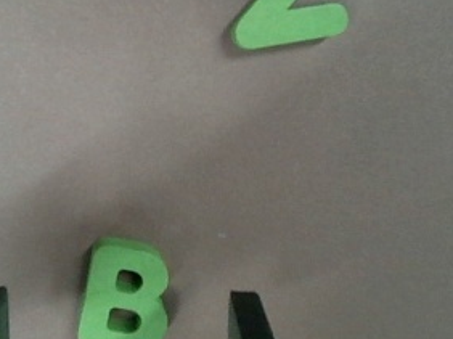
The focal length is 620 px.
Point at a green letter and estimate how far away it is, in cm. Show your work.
Location: (124, 320)
Edge pixels: (86, 289), (162, 302)
Size in the image = sqrt((162 - 86)^2 + (302 - 289)^2) = 77 px
Real size: about 2.2 cm
Depth = focal length * real size / size in the image = 620 * 2.2 / 77 = 17.7 cm
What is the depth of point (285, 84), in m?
0.181
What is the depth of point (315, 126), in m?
0.183
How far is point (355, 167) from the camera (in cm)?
18.5
